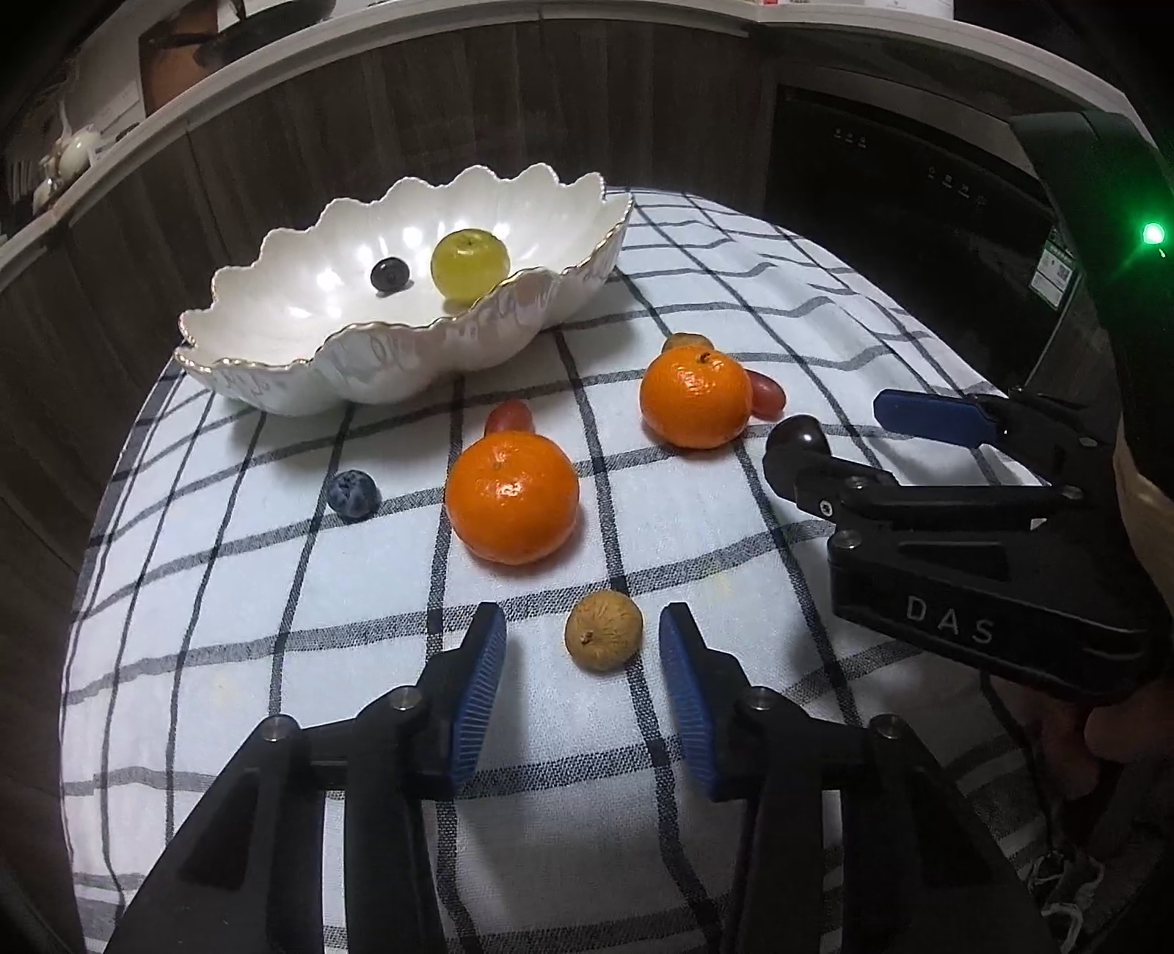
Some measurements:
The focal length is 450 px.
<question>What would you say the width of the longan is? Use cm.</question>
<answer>Around 2.2cm.</answer>
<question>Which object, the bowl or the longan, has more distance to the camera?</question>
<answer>The bowl.</answer>
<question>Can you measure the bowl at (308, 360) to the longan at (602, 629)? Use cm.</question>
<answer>Around 14.1cm.</answer>
